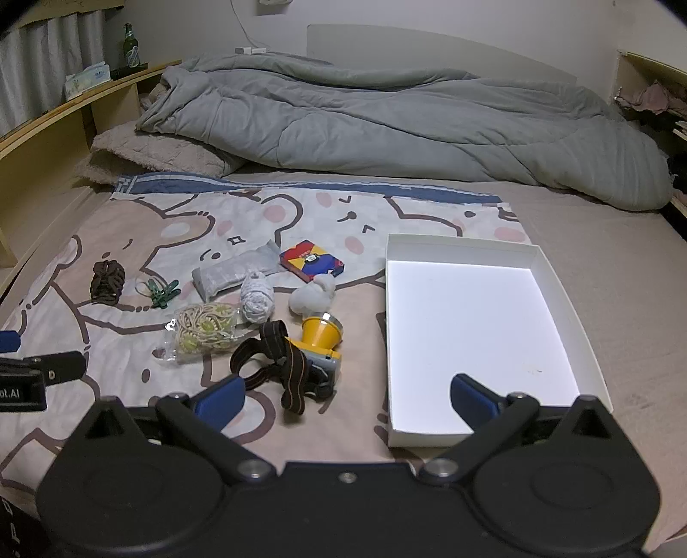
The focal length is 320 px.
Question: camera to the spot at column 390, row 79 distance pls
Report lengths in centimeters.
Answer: 89.1 centimeters

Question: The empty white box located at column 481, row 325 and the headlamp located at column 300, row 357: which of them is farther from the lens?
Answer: the empty white box

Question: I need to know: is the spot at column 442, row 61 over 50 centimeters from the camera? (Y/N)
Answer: Y

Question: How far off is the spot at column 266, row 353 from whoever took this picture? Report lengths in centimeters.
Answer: 33.8 centimeters

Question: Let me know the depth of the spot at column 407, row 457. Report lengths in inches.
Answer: 11.8 inches

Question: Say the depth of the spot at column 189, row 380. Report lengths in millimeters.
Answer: 343 millimeters

